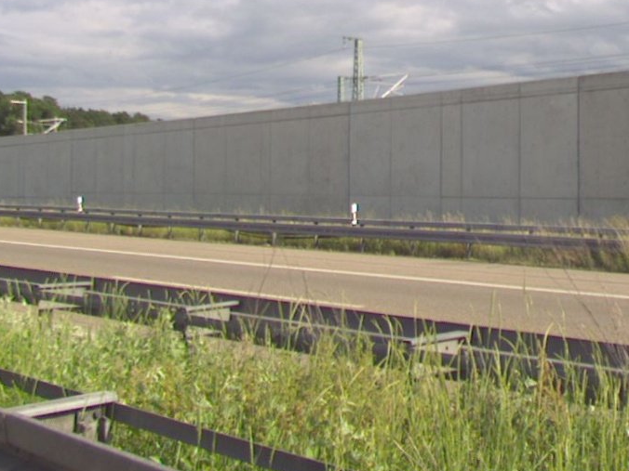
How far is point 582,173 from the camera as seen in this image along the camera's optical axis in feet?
89.6

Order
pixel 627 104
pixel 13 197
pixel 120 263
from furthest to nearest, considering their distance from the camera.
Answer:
pixel 13 197
pixel 627 104
pixel 120 263

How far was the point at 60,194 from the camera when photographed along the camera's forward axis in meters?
50.1

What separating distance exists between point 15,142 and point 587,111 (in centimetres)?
3600

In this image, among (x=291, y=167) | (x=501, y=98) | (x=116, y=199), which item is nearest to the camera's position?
(x=501, y=98)

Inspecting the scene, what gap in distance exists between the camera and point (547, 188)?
2819 cm

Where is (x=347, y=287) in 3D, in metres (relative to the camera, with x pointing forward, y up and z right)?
(15.42, -0.83, 0.57)

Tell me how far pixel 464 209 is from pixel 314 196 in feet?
24.7

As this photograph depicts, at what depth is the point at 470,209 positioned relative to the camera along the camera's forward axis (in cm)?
3052

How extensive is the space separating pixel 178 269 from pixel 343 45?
150ft

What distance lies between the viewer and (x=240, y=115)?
39.7 m

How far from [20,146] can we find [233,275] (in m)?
38.1

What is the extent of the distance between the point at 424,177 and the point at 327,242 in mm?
5269

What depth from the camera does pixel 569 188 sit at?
2765 centimetres

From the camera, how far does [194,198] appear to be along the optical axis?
1660 inches

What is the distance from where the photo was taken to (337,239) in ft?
89.6

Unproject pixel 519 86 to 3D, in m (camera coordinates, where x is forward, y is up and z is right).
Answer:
(28.88, 4.61, 6.56)

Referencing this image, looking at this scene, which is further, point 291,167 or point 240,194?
point 240,194

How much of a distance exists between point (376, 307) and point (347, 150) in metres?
22.7

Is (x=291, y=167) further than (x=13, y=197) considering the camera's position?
No

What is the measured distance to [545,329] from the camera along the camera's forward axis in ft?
33.8

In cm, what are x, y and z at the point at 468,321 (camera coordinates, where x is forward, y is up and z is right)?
(1084, -99, 183)

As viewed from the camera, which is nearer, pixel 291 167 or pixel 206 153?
pixel 291 167
